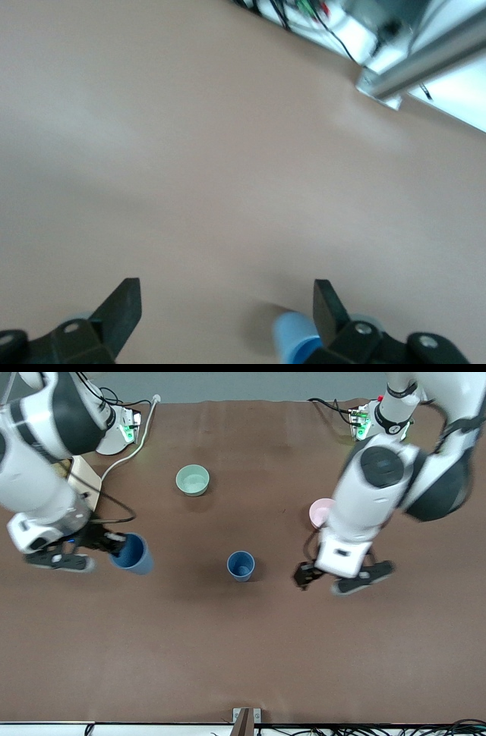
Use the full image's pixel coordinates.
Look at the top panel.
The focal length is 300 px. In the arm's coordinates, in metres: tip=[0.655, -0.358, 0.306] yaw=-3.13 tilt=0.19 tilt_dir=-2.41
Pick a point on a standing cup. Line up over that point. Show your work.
Standing cup: at (292, 340)
Spot straight below the gripper: (212, 232)
Gap right in the image ≈ 0.102 m
Gap up in the image ≈ -0.140 m
Image right, in the arm's axes = (cos(yaw), sin(yaw)) = (cos(-3.13), sin(-3.13)) = (-1.000, -0.012)
Image up, in the arm's axes = (-sin(yaw), cos(yaw)) = (0.012, -1.000)
Move = gap right · image right + gap up · image up = 0.102 · (-1.000, -0.012) + (-0.140) · (0.012, -1.000) = (-0.104, 0.139) m
New position = tip + move = (0.655, -0.358) + (-0.104, 0.139) = (0.551, -0.219) m
Length of the move = √((-0.104)² + 0.139²) = 0.174 m
Lined up before the move (within 0.02 m)? 0.174 ≥ 0.02, so no
